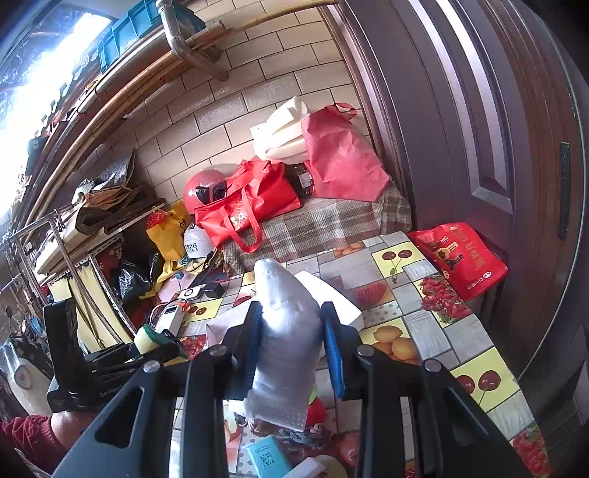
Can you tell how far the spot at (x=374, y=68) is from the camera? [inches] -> 22.4 in
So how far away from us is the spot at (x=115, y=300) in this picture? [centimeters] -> 96.4 cm
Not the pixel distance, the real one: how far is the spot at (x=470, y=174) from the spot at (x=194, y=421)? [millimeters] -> 831 mm
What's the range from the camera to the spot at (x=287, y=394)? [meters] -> 0.092 m
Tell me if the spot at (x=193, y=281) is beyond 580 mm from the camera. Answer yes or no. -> yes
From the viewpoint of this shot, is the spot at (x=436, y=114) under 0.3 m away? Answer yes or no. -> no
